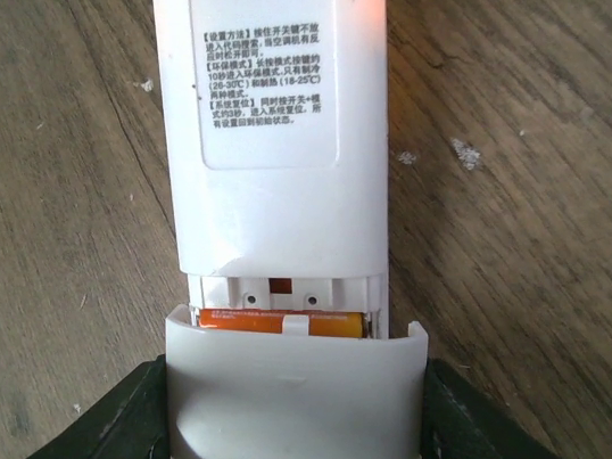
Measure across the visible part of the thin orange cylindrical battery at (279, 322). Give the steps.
Real size ≈ 3.3 cm
Edge pixels: (199, 320), (362, 325)
Apparent size = √((362 − 199)² + (325 − 320)²) = 163 px
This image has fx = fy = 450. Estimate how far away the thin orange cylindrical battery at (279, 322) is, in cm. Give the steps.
Depth = focal length × real size ÷ apparent size = 450 × 3.3 ÷ 163 = 9.1 cm
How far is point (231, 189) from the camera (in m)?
0.087
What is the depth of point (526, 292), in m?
0.117
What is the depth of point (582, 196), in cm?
11.5
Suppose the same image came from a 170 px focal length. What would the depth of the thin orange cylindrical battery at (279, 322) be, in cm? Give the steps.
Depth = focal length × real size ÷ apparent size = 170 × 3.3 ÷ 163 = 3.4 cm
